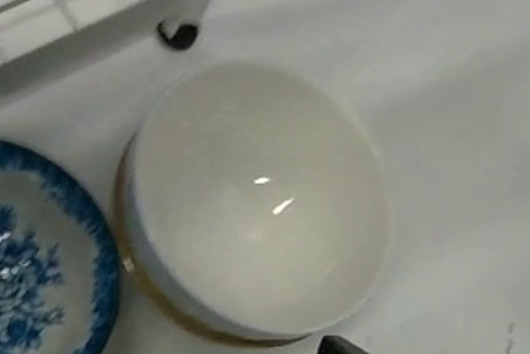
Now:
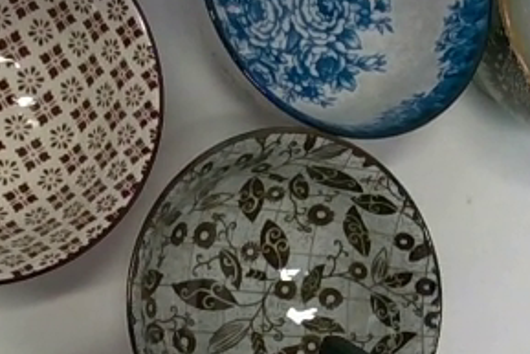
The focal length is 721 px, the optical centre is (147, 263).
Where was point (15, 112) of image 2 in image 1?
out of view
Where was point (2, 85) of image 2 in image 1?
out of view
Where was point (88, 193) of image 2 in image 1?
out of view
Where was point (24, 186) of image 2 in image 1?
out of view
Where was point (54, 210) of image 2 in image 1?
out of view
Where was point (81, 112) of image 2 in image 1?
out of view
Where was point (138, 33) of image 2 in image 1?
out of view
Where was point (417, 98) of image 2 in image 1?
out of view
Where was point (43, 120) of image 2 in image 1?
out of view
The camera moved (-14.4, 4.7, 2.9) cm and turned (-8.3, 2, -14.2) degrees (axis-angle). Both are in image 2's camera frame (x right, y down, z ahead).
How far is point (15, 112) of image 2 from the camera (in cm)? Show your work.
In image 1: out of view, so can't triangulate
Depth ≈ 25.3 cm
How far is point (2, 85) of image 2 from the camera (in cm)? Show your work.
In image 1: out of view, so can't triangulate
Depth ≈ 25.1 cm
